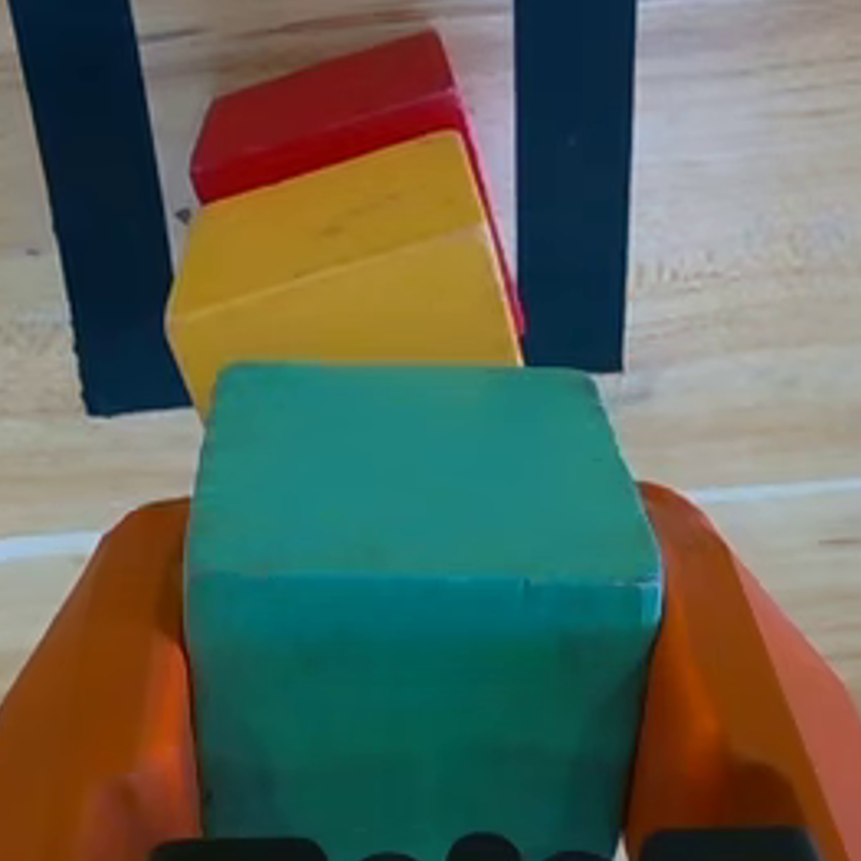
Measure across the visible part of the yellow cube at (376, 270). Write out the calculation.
True span ~ 3.9 cm
Edge pixels: (168, 318), (493, 244)
Span in the image = sqrt((493 - 168)**2 + (318 - 244)**2) = 333 px
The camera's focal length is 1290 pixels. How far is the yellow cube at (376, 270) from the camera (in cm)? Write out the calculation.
Depth = focal length * true span / span in the image = 1290 * 3.9 / 333 = 15.1 cm
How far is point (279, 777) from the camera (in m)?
0.12
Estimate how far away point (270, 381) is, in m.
0.13
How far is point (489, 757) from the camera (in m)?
0.12
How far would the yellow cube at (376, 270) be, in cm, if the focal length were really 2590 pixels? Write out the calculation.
Depth = focal length * true span / span in the image = 2590 * 3.9 / 333 = 30.3 cm
